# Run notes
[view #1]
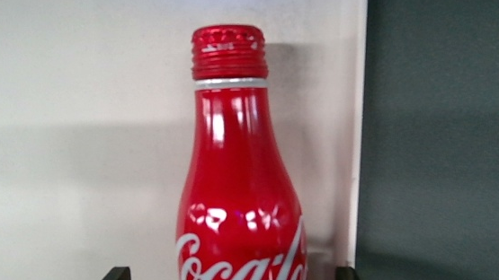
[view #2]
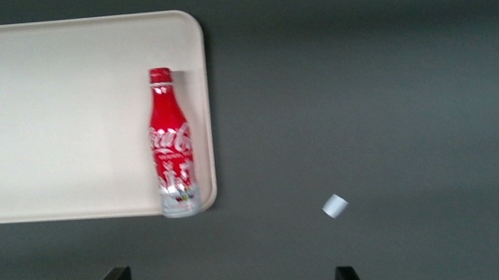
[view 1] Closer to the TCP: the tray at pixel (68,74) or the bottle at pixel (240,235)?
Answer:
the bottle
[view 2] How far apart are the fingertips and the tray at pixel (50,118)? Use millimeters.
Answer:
around 423 mm
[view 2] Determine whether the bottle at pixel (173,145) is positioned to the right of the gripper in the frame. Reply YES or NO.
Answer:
NO
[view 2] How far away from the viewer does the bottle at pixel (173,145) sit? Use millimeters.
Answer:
around 431 mm
